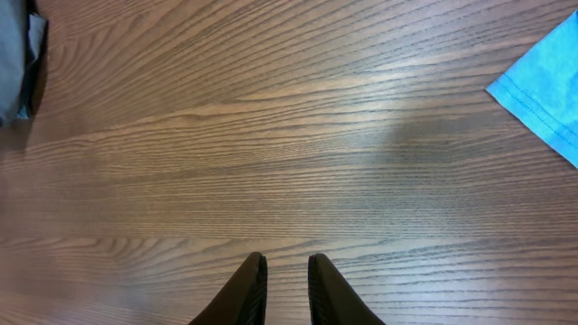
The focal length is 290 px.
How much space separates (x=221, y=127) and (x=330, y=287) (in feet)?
0.93

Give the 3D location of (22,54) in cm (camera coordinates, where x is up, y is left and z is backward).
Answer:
(14.3, 35.4, -38.9)

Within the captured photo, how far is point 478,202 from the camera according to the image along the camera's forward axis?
0.824ft

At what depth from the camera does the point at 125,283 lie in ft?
1.50

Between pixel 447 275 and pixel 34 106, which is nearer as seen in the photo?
pixel 447 275

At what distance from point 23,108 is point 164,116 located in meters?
0.26

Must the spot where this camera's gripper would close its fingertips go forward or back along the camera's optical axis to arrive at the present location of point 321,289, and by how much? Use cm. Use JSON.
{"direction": "back", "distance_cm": 2.3}

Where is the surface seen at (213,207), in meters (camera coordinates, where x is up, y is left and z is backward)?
(-0.056, 0.089, -0.359)

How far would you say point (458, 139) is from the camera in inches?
9.73

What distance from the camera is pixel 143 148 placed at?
38.4 centimetres

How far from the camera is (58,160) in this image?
1.494 feet

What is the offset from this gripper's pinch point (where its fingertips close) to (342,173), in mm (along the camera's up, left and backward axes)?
(23, -56, -196)

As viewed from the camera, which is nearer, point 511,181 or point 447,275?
point 511,181

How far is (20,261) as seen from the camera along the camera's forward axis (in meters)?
0.56

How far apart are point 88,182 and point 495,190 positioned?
1.687ft

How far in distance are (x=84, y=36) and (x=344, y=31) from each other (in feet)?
1.13

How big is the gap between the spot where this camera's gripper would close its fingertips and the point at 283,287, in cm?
27.6

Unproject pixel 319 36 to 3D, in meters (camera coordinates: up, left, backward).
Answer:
(0.116, -0.031, -0.273)

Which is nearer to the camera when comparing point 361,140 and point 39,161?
point 361,140

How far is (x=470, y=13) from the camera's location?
226 mm

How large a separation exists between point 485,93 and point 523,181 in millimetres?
78

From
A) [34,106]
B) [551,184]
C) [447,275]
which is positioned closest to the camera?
[551,184]

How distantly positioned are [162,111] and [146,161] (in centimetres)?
7.3

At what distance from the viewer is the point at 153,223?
0.40 metres

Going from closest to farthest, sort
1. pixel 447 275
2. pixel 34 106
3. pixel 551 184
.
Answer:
pixel 551 184
pixel 447 275
pixel 34 106

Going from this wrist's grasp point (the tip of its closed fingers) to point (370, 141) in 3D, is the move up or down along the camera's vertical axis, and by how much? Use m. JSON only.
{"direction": "up", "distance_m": 0.054}

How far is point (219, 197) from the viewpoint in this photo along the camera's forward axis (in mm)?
353
